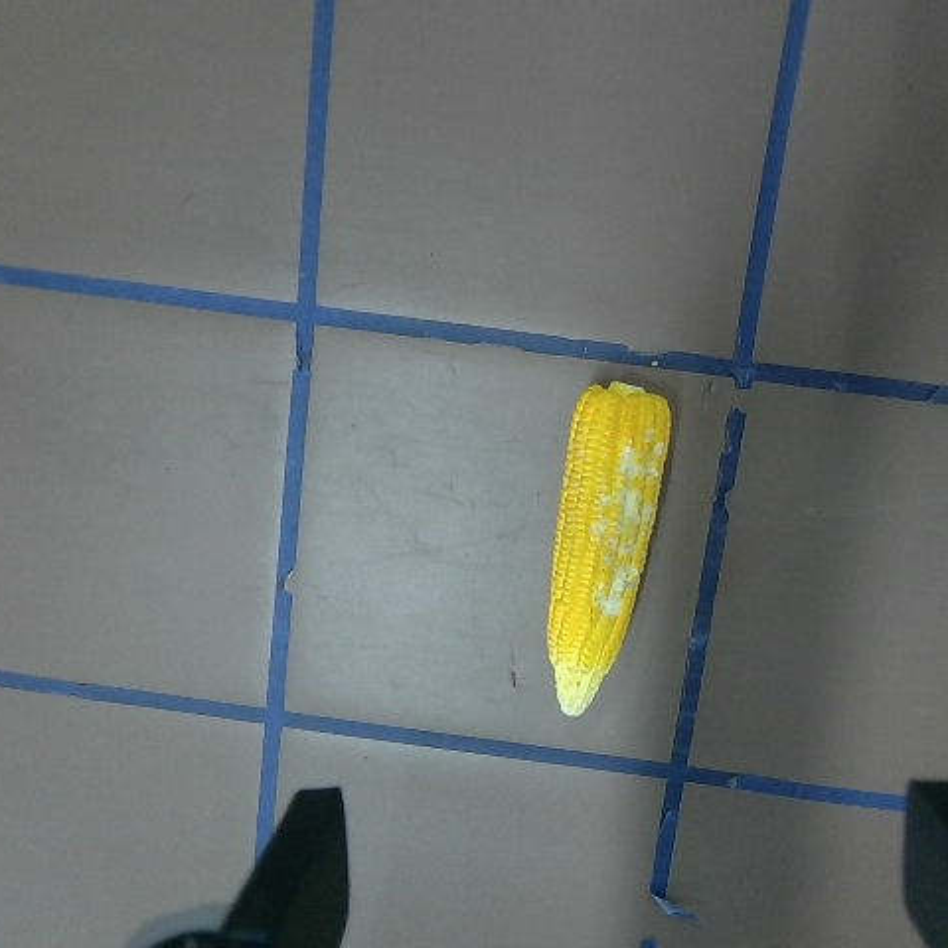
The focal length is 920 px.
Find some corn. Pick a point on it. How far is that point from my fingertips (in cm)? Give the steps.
Where the fingertips would meet: at (617, 806), depth ~ 16.0 cm
Corn: at (617, 445), depth ~ 45.8 cm
Ahead = object depth - fingertip depth = 45.8 - 16.0 = 29.8 cm
Right of the fingertips ~ 2.3 cm
Down from the fingertips ~ -7.4 cm
Distance = sqrt(ahead**2 + right**2 + down**2) = sqrt(29.8**2 + 2.3**2 + (-7.4)**2) = 30.8 cm
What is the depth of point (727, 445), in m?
0.503
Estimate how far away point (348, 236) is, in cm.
49.0
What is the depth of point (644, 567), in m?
0.519
